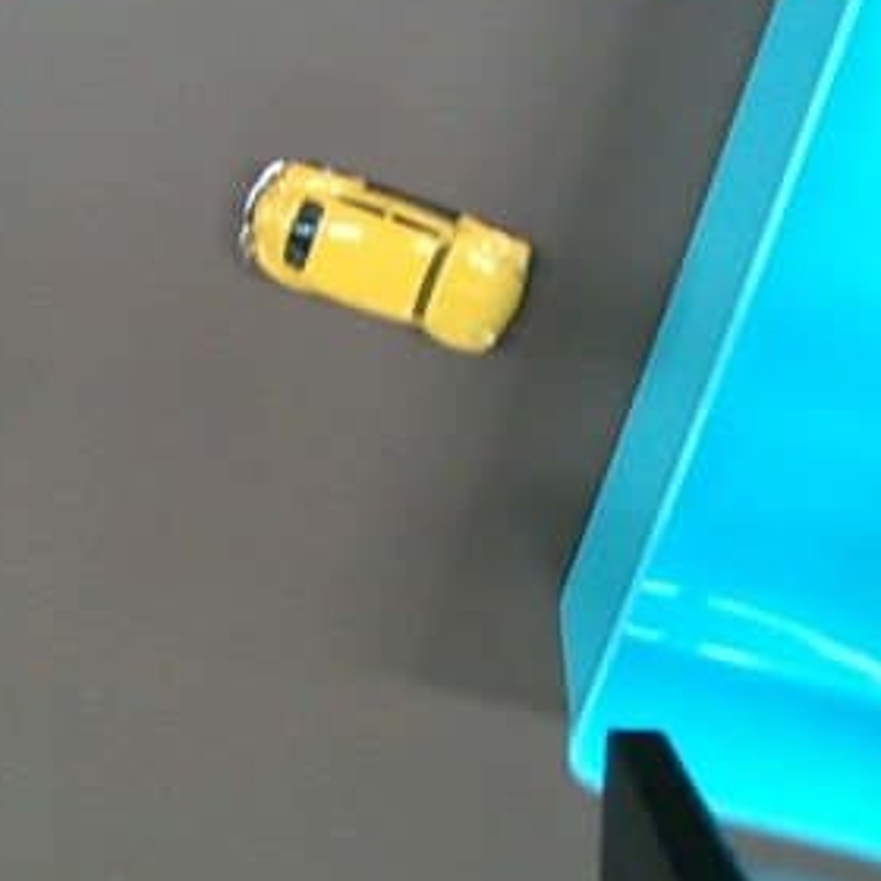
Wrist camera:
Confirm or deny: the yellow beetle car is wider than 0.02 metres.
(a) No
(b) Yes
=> b
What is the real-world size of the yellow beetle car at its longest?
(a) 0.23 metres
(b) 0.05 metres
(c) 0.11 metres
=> c
